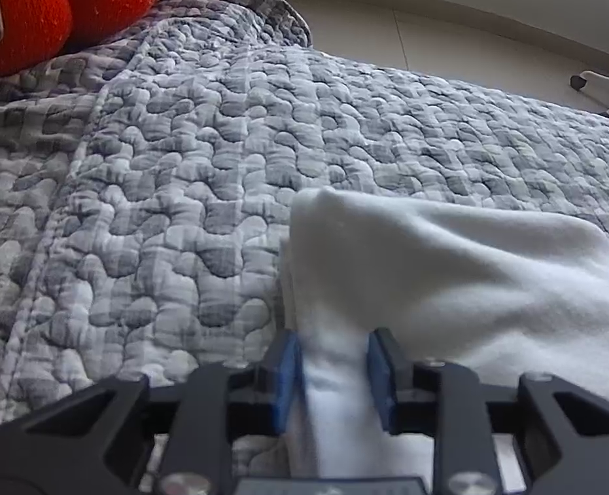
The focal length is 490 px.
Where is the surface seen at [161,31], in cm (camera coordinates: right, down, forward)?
(-13.1, -19.3, 39.8)

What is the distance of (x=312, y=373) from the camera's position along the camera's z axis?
6.05 inches

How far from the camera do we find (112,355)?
175 millimetres

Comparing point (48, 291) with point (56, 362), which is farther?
point (48, 291)

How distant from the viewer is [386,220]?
17.5 cm

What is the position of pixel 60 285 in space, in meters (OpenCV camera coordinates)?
(-0.108, 0.018, 0.197)

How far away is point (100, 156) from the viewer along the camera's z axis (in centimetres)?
25.8

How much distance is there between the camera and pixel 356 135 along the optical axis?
0.310 meters

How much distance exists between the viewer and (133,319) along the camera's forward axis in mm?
188

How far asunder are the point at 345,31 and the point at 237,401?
1.774 metres

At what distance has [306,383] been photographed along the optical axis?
151 millimetres

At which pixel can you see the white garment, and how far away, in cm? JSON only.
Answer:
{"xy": [470, 285], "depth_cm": 17.0}

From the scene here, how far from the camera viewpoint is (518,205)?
287mm

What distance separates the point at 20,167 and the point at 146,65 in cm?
13.8

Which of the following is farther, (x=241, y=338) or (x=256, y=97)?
(x=256, y=97)

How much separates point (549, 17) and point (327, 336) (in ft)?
7.626

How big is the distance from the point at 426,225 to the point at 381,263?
0.078 feet

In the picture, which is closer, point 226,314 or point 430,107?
point 226,314
